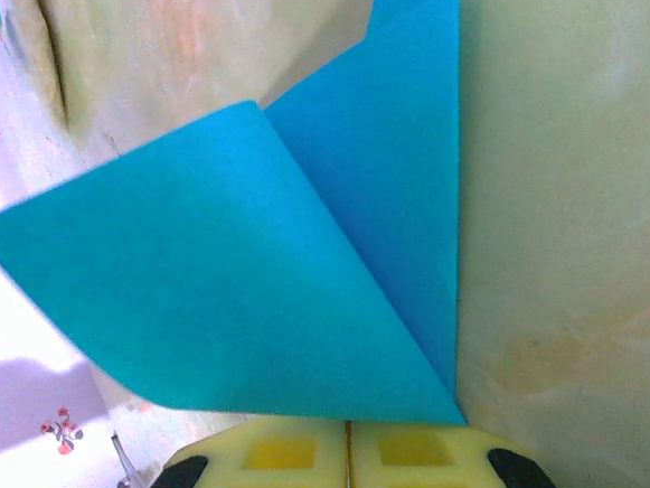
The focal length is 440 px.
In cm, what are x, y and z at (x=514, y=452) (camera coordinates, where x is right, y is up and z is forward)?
(2.8, -3.1, 6.3)

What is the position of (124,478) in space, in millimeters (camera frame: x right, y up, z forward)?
(-323, -378, 715)

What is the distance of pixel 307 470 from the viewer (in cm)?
6.1

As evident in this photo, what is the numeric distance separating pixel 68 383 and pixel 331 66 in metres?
0.759

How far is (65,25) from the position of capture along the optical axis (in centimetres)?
17.3

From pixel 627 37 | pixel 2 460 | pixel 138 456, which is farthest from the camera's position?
pixel 2 460

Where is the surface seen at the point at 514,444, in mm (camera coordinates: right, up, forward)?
(29, -30, 65)

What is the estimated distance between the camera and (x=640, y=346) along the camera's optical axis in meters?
0.046

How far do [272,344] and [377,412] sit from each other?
0.070 feet

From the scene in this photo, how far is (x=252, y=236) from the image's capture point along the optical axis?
2.22 inches

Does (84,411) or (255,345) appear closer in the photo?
(255,345)

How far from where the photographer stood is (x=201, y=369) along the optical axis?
63 millimetres

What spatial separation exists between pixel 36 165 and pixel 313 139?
389 mm

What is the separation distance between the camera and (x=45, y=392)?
0.653 m

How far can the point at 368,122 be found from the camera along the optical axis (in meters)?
0.060

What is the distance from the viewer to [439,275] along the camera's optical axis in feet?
0.206

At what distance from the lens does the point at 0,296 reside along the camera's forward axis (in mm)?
624

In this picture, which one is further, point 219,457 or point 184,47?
point 184,47

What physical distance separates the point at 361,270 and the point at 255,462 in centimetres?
3.7

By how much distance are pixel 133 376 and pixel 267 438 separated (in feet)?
0.080

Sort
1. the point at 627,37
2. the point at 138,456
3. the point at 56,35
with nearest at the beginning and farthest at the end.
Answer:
the point at 627,37, the point at 56,35, the point at 138,456

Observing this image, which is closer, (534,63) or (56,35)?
(534,63)

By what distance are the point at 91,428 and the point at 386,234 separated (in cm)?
78.0
